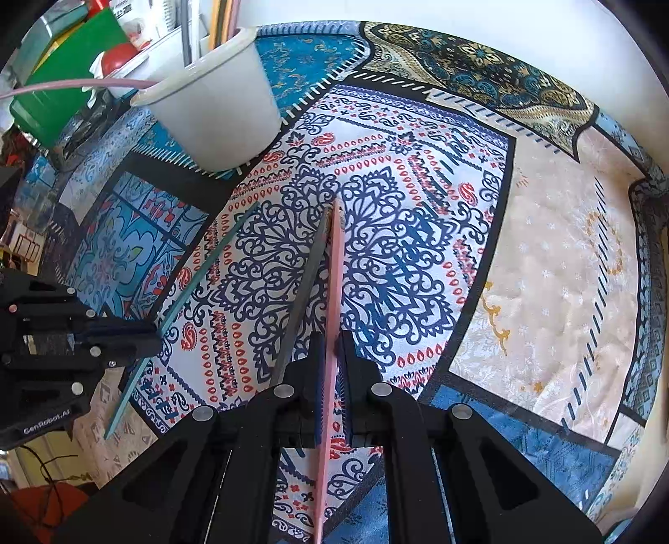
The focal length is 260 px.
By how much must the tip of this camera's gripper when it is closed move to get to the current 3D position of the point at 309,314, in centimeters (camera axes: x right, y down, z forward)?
(-1.1, -1.7, 0.7)

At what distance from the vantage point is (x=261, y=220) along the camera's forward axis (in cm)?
16.1

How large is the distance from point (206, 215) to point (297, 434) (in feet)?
0.528

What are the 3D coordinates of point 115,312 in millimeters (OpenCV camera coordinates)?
(-179, 31, 163)

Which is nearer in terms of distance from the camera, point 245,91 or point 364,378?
point 364,378

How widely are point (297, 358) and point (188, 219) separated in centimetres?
13.3

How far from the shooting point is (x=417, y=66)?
0.197m

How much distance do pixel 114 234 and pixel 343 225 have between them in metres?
0.229

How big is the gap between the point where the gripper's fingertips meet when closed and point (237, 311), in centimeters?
5.8

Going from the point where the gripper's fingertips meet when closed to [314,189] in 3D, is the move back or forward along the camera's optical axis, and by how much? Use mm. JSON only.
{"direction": "forward", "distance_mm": 31}

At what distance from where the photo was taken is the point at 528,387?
10.2 cm

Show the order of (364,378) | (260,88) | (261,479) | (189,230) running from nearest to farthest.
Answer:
(261,479), (364,378), (260,88), (189,230)

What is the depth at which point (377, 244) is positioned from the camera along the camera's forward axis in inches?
5.63

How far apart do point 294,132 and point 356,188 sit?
80mm

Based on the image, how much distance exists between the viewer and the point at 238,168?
0.596 feet

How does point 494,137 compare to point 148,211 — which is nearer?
point 494,137

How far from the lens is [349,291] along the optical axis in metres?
0.137

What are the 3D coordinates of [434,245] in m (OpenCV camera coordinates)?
(0.061, -0.018, 0.137)

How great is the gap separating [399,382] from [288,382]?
0.063 m

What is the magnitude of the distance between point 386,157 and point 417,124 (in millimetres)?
49

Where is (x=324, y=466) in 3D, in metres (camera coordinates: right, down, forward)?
(-0.001, 0.098, 0.107)

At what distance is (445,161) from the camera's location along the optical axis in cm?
15.4

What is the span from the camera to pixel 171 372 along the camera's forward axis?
0.139m

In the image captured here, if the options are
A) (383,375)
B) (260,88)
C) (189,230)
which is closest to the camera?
(383,375)

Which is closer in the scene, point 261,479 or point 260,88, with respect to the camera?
point 261,479

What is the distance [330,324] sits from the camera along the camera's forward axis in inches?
4.94

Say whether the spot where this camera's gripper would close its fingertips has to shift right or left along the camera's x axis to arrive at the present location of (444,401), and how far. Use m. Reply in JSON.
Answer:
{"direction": "right", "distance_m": 0.058}
